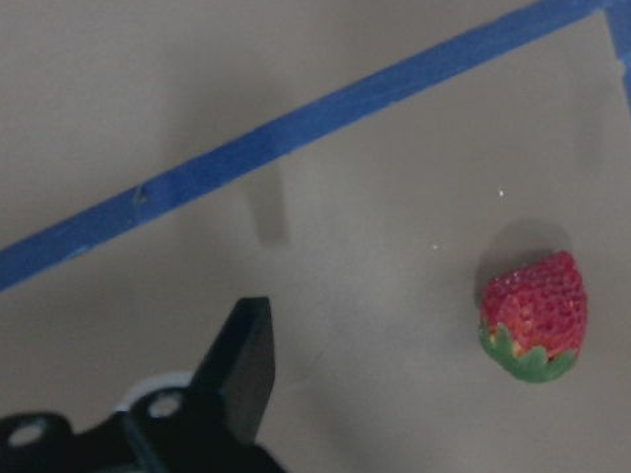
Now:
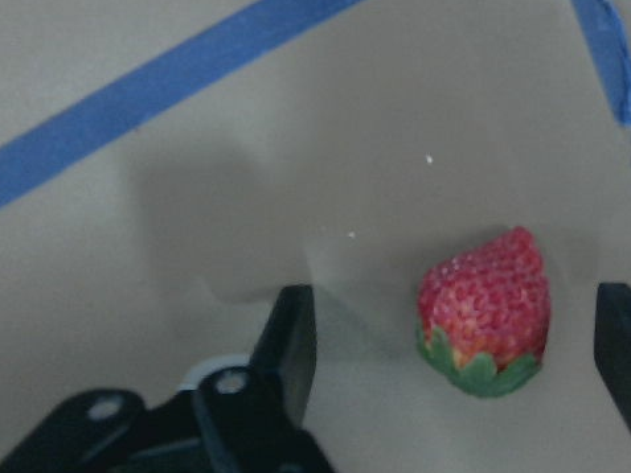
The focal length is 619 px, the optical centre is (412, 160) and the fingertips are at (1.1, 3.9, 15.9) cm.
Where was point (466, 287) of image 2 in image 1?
[527, 296]
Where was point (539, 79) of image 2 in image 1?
[591, 138]
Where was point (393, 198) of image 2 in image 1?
[469, 222]
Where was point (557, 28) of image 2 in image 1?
[610, 100]
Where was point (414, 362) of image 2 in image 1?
[475, 351]
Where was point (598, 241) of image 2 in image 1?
[622, 266]
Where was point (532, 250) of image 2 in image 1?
[575, 270]
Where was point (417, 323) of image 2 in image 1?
[481, 320]
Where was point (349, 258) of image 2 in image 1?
[429, 266]
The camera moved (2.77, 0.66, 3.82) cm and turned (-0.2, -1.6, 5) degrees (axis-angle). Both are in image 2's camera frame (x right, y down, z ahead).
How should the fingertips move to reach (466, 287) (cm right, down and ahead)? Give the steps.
Match in image 1: (527, 296)
Lens distortion: small
With the camera's turn undone = (527, 296) rotated by (0.2, 1.6, -5) degrees = (556, 283)
Disparity in x = 556 - 466 = 90 px
Pixels from centre = 556 - 412 = 144 px
Depth = (focal length * move right - pixels from centre * move ahead) / disparity = (619 * 2.77 - 144 * 3.82) / 90 = (1714.63 - 550.08) / 90 = 1164.55 / 90 = 12.9 cm
Right of the camera = (x - centre x) * depth / focal length = (466 - 412) * 12.9 / 619 = 1.1 cm
Down from the camera = (y - centre y) * depth / focal length = (287 - 160) * 12.9 / 619 = 2.6 cm
From the fingertips = (right, down, depth) - fingertips = (1.1, 2.6, 12.9) - (1.1, 3.9, 15.9) = (0.0, -1.3, -3.0) cm
Would closing now pinch that exact spot? no
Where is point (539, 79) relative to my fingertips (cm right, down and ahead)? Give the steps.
Match in image 1: (591, 138)
Lens distortion: small
With the camera's turn undone = (591, 138) rotated by (0.2, 1.6, -5) degrees = (607, 119)
Disparity in x = 607 - 539 = 68 px
Pixels from centre = 607 - 412 = 195 px
Depth = (focal length * move right - pixels from centre * move ahead) / disparity = (619 * 2.77 - 195 * 3.82) / 68 = (1714.63 - 744.9) / 68 = 969.73 / 68 = 14.3 cm
Right of the camera = (x - centre x) * depth / focal length = (539 - 412) * 14.3 / 619 = 2.9 cm
Down from the camera = (y - centre y) * depth / focal length = (79 - 160) * 14.3 / 619 = -1.9 cm
From the fingertips = (right, down, depth) - fingertips = (2.9, -1.9, 14.3) - (1.1, 3.9, 15.9) = (1.8, -5.8, -1.6) cm
Would closing now pinch that exact spot? no
